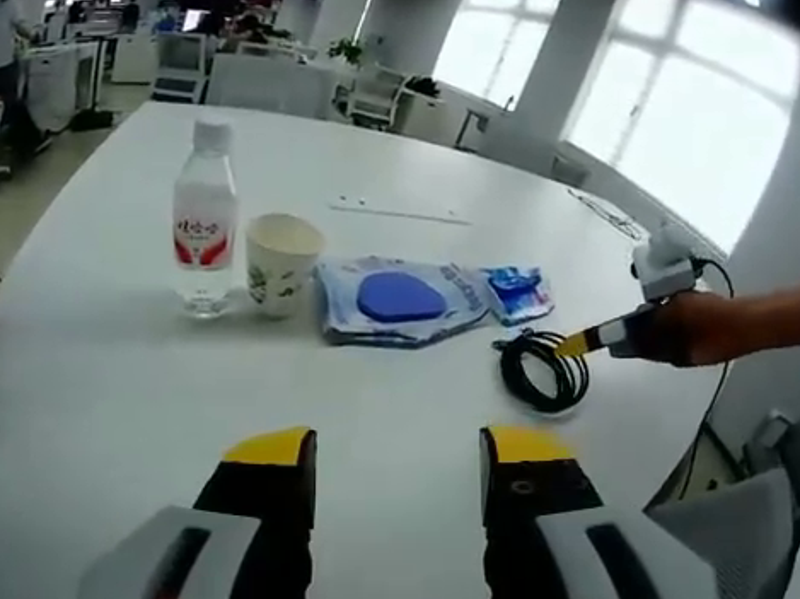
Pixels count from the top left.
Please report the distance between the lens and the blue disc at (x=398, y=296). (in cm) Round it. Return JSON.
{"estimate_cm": 40}
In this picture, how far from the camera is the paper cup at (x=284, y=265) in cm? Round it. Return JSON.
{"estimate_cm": 29}
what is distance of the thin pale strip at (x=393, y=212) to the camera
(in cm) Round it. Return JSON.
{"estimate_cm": 62}
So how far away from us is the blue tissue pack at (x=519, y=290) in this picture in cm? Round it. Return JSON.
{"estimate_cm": 49}
